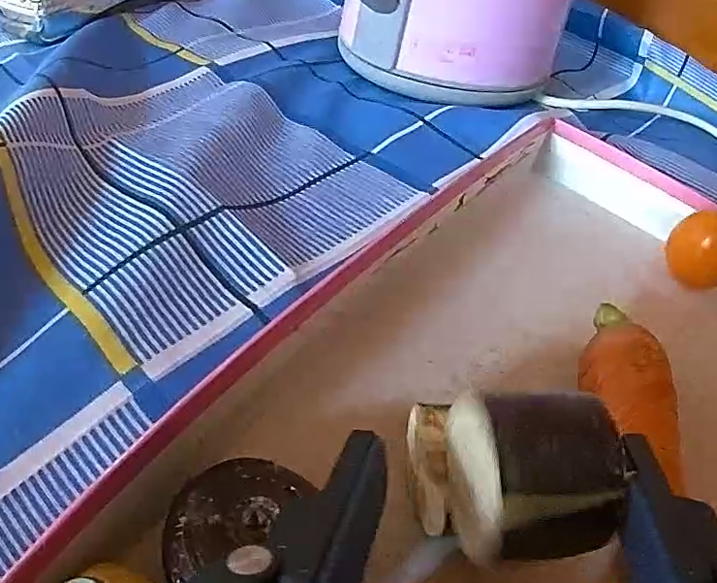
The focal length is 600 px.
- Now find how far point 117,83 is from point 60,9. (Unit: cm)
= 11.0
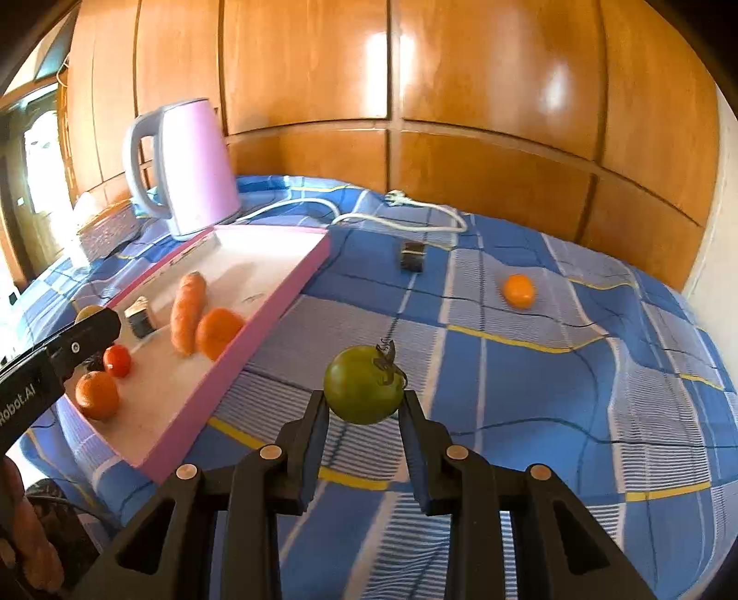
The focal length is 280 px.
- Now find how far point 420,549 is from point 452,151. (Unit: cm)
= 52.4
